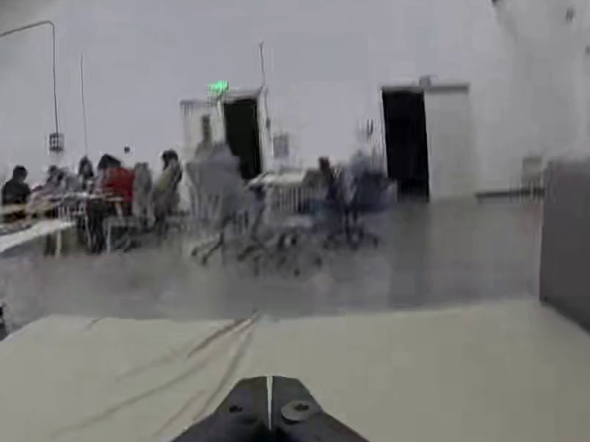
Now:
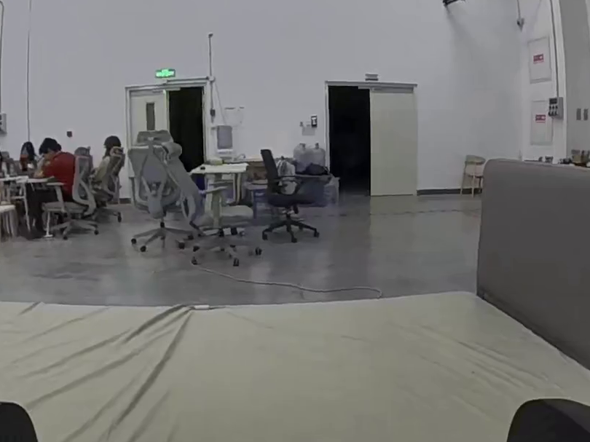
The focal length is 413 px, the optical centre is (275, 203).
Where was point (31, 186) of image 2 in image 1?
[91, 202]
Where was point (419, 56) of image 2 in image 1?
[471, 55]
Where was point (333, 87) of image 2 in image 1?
[386, 92]
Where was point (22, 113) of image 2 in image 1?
[79, 131]
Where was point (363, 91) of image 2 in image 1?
[416, 94]
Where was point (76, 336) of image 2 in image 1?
[141, 349]
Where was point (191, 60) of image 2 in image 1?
[244, 71]
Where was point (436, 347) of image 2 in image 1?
[500, 355]
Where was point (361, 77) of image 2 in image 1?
[414, 80]
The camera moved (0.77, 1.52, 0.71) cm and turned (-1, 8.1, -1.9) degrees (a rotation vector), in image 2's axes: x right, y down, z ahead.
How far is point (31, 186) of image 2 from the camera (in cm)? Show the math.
In image 1: (91, 202)
Lens distortion: too large to triangulate
Depth ≈ 458.8 cm
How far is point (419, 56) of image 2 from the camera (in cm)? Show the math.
In image 1: (471, 55)
Lens distortion: too large to triangulate
Depth ≈ 701.9 cm
